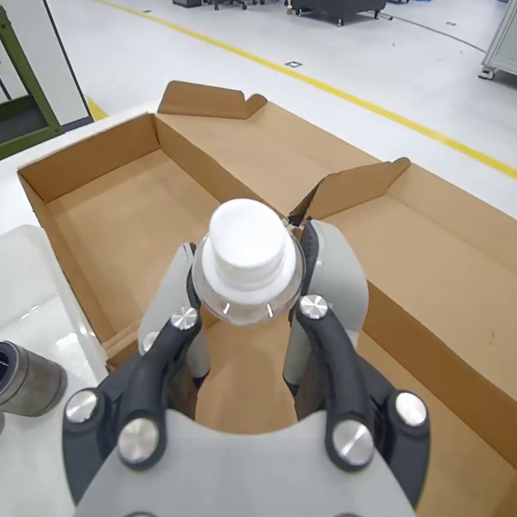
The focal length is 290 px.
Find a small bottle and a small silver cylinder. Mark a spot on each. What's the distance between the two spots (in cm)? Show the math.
Small bottle: at (248, 270), depth ≈ 8.6 cm
Small silver cylinder: at (6, 378), depth ≈ 21.8 cm
Gap in the image plane ≈ 21.7 cm
Depth gap = 21.8 - 8.6 = 13.2 cm
Distance = sqrt(gap in the image plane^2 + depth gap^2) = sqrt(21.7^2 + 13.2^2) = 25.4 cm
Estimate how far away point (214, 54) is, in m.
2.551
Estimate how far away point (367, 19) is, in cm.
348.5
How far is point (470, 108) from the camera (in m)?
1.928
